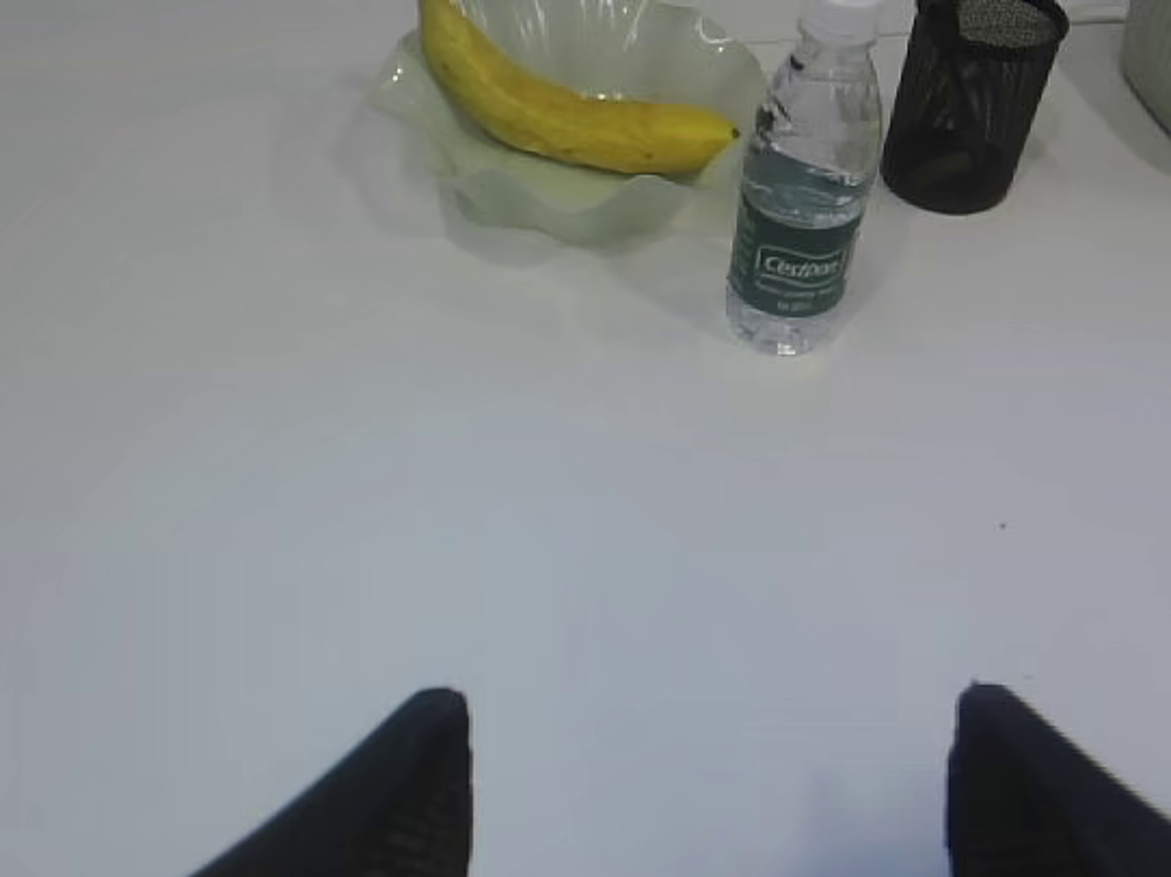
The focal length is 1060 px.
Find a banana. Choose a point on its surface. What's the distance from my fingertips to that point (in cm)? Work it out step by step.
Where the fingertips would meet: at (712, 763), depth ≈ 12.0 cm
Banana: at (541, 117), depth ≈ 61.3 cm
Forward = object depth − fingertip depth = 61.3 − 12.0 = 49.3 cm
Right of the fingertips ≈ -8.9 cm
Down from the fingertips ≈ -24.2 cm
Total distance = √(forward² + right² + down²) = √(49.3² + (-8.9)² + (-24.2)²) = 55.6 cm
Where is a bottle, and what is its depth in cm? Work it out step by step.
Location: (817, 128)
Opposite edges: (745, 161), (870, 186)
Size in pixels = √((870 − 745)² + (186 − 161)²) = 127 px
Actual size ≈ 5.7 cm
Depth = focal length × actual size / size in pixels = 1060 × 5.7 / 127 = 47.6 cm
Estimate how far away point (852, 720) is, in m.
0.418
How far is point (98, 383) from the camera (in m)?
0.501
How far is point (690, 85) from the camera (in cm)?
64.6
